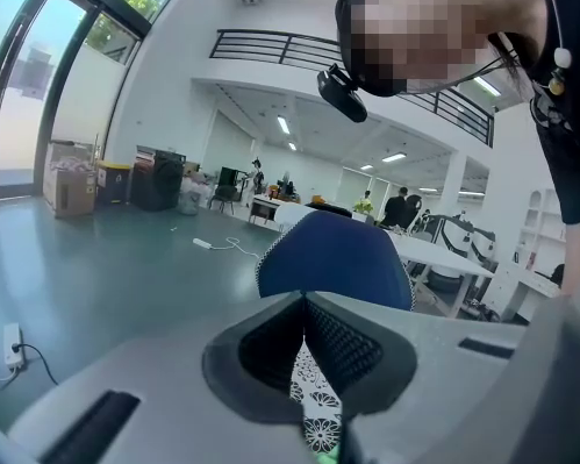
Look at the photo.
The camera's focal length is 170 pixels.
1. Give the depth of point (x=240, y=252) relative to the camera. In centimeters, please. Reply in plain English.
Measured from the camera, point (x=240, y=252) is 185.1 centimeters away.
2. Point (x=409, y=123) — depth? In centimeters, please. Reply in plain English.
Point (x=409, y=123) sits 213.4 centimeters from the camera.
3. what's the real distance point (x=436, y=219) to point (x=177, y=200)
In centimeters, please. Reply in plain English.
Between point (x=436, y=219) and point (x=177, y=200), the distance is 395.0 centimeters.
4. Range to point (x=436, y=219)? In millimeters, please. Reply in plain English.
From where the picture was taken, point (x=436, y=219) is about 2111 millimeters away.
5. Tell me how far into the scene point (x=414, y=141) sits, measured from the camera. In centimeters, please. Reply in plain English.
Point (x=414, y=141) is at a depth of 294.4 centimeters.
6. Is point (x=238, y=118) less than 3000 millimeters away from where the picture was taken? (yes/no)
no
